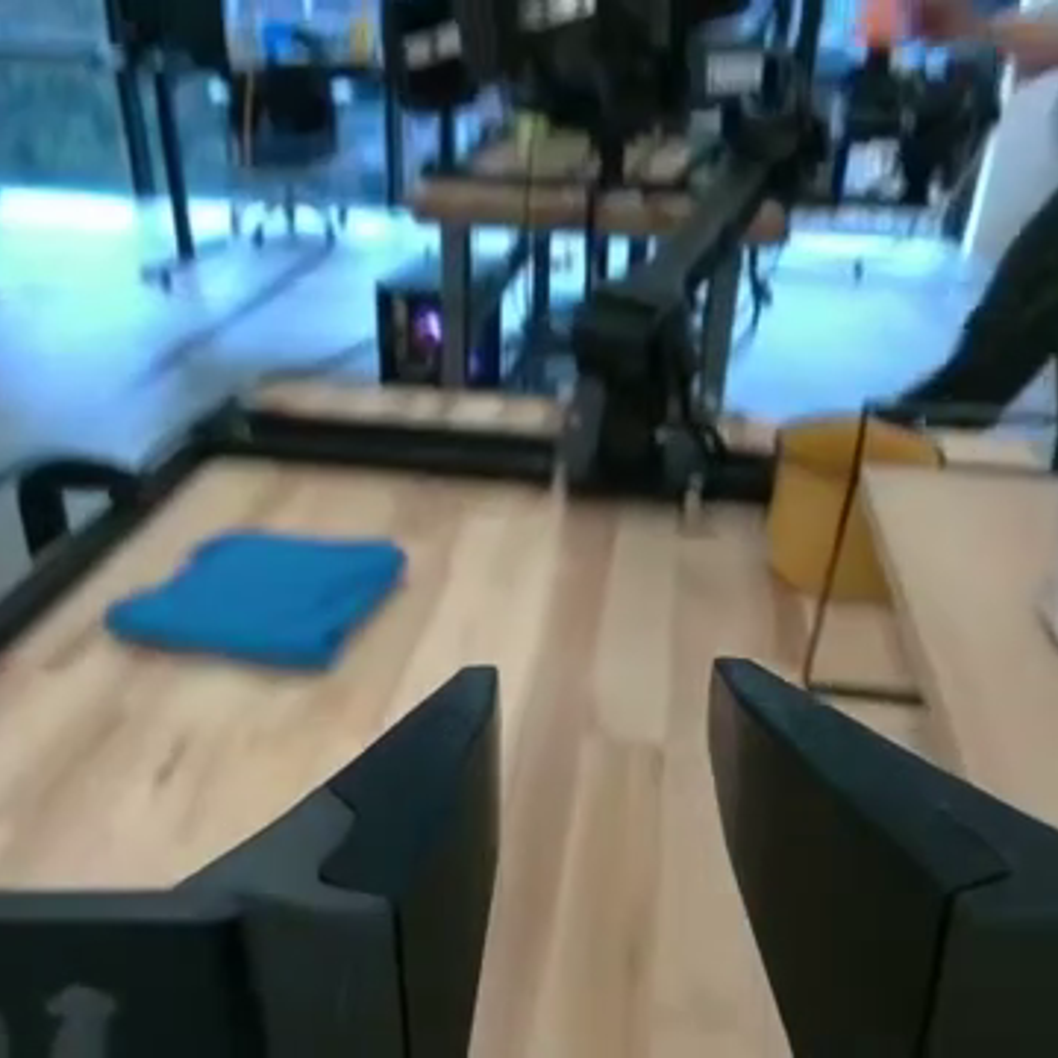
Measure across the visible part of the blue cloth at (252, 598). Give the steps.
Actual size ≈ 15.1 cm
Opposite edges: (144, 590), (375, 608)
Size in the image = √((375 - 144)² + (608 - 590)²) = 232 px
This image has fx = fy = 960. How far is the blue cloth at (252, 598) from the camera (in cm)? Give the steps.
Distance = focal length · actual size / size in the image = 960 · 15.1 / 232 = 62.5 cm
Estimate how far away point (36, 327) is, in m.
3.693
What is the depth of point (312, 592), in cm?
62.3
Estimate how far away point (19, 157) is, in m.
4.575
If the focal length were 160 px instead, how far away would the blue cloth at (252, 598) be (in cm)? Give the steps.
Distance = focal length · actual size / size in the image = 160 · 15.1 / 232 = 10.4 cm
